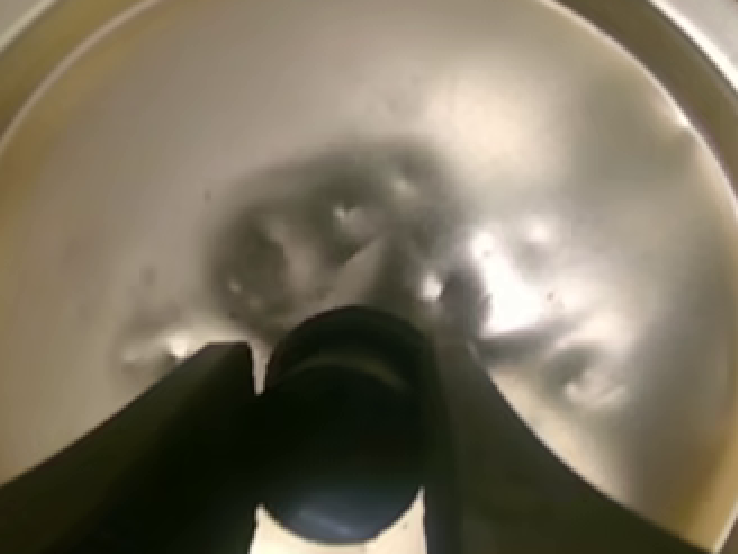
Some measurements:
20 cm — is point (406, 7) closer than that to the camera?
yes

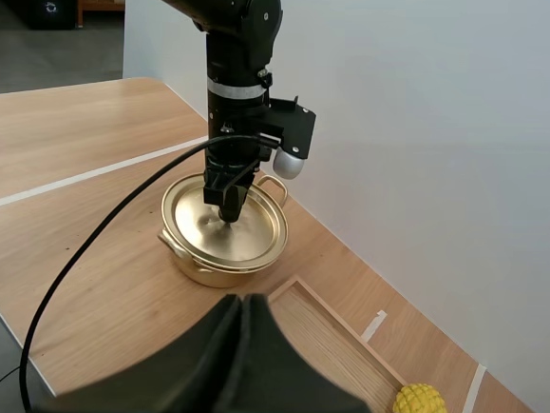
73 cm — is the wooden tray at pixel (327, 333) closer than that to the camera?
yes

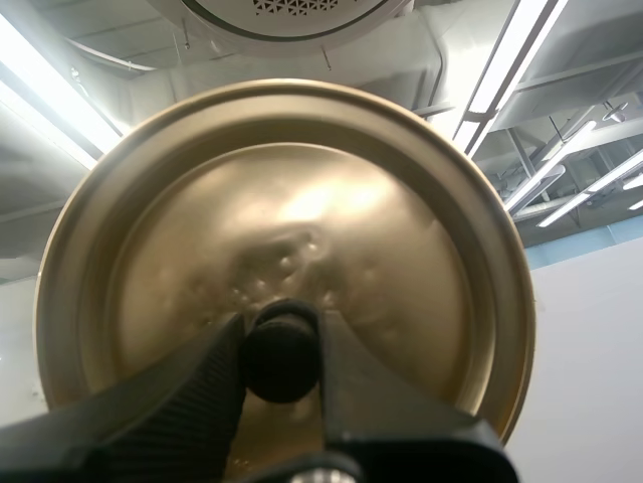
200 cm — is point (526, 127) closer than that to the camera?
no

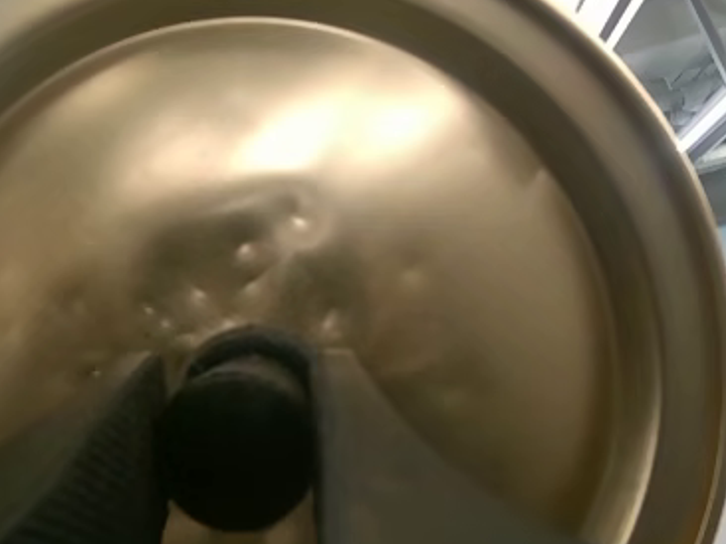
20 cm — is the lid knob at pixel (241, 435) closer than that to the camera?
yes

